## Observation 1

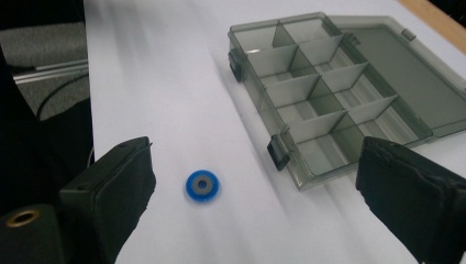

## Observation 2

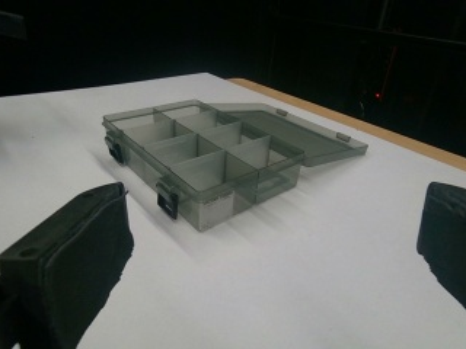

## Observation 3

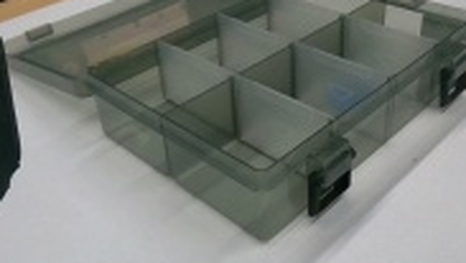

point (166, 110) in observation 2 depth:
41.4 cm
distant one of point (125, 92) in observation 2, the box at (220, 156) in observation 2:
point (125, 92) in observation 2
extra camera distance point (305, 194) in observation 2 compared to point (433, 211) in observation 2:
24.8 cm
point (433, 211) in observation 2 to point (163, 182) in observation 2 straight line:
22.0 cm
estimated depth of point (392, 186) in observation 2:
34.7 cm
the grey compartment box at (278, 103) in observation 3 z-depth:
26.6 cm
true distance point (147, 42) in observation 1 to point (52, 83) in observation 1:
109.6 cm
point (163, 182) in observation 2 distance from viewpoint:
26.9 cm
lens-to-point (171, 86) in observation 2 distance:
64.0 cm
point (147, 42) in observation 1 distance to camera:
31.7 cm
